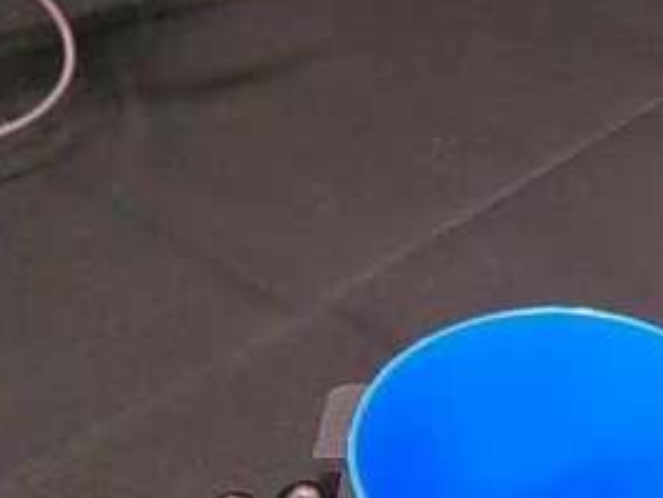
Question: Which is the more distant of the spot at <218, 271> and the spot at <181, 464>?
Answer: The spot at <218, 271>.

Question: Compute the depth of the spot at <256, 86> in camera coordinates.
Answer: 44.3 cm.

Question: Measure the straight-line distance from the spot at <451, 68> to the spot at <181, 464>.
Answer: 24.2 cm.

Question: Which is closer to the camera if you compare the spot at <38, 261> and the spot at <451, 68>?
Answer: The spot at <38, 261>.

